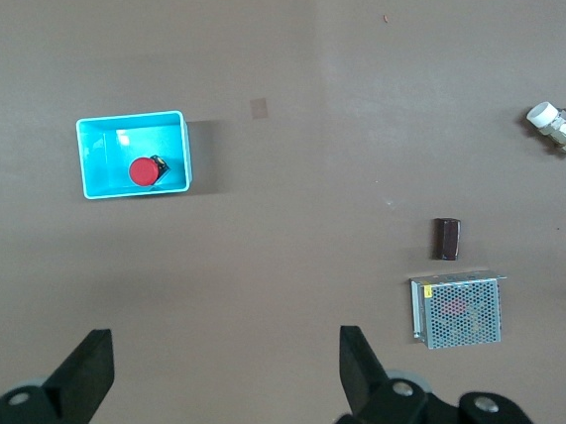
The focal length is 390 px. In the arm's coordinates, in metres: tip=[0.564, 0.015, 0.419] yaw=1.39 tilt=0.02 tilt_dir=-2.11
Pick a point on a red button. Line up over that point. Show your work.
Red button: pixel (143, 171)
Where the gripper would land: (251, 209)
Offset right in the picture ~ -0.139 m
Offset up in the picture ~ 0.063 m
Picture right, in the arm's axes = (cos(yaw), sin(yaw)) = (cos(1.39), sin(1.39)) = (0.180, 0.984)
Picture up, in the arm's axes = (-sin(yaw), cos(yaw)) = (-0.984, 0.180)
Move = offset right * picture right + offset up * picture up = -0.139 * (0.180, 0.984) + 0.063 * (-0.984, 0.180) = (-0.087, -0.125) m
Target = tip + move = (0.564, 0.015) + (-0.087, -0.125) = (0.477, -0.110) m
Length of the move = sqrt((-0.087)**2 + (-0.125)**2) = 0.152 m
Lined up before moving (within 0.02 m)? 0.152 >= 0.02, so no
